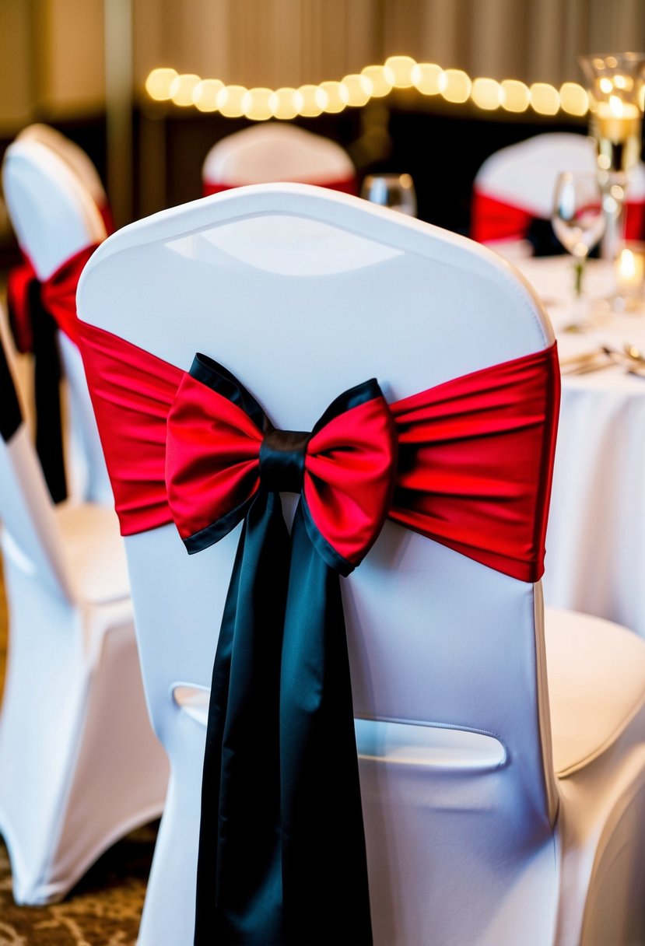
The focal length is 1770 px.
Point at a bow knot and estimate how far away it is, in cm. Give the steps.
Location: (283, 460)
Edge pixels: (278, 492), (288, 430)
Span in pixels = √((288 - 278)² + (492 - 430)²) = 63 px
Real span ≈ 6.0 cm
Distance from the camera = focal length · real span / span in pixels = 1770 · 6.0 / 63 = 168.6 cm
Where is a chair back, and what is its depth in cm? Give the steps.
Location: (413, 587)
Edge pixels: (254, 190), (492, 940)
Span in pixels = √((492 - 254)² + (940 - 190)²) = 787 px
Real span ≈ 77.2 cm
Distance from the camera = focal length · real span / span in pixels = 1770 · 77.2 / 787 = 173.6 cm
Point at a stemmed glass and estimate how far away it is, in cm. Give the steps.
Location: (578, 228)
Edge pixels: (576, 173), (580, 328)
Span in pixels = √((580 - 576)² + (328 - 173)²) = 155 px
Real span ≈ 22.0 cm
Distance from the camera = focal length · real span / span in pixels = 1770 · 22.0 / 155 = 251.2 cm
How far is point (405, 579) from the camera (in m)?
1.740
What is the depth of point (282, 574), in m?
1.784
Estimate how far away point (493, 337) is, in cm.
162.1
